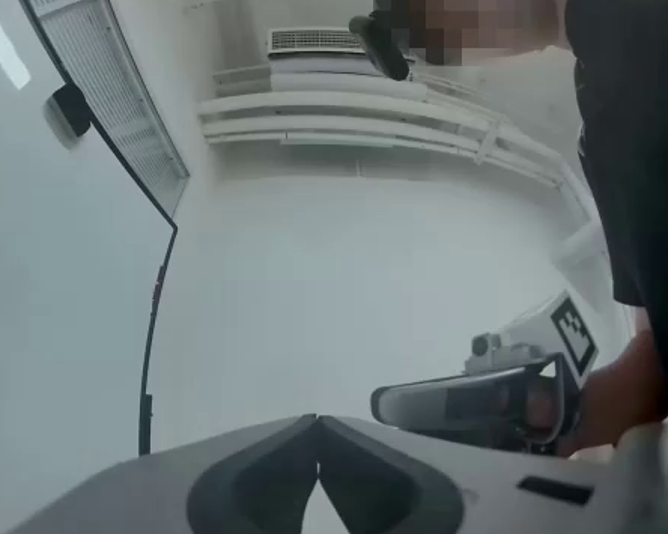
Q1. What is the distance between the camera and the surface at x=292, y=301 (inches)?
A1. Around 46.7 in.

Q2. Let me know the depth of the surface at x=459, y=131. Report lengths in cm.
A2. About 151.4 cm.

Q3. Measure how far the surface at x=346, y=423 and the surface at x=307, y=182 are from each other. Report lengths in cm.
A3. 172.3 cm

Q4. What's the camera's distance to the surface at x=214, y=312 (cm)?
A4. It's about 111.3 cm away.

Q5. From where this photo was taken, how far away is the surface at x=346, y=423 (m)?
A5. Approximately 0.090 m.

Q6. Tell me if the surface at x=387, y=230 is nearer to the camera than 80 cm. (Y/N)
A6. N

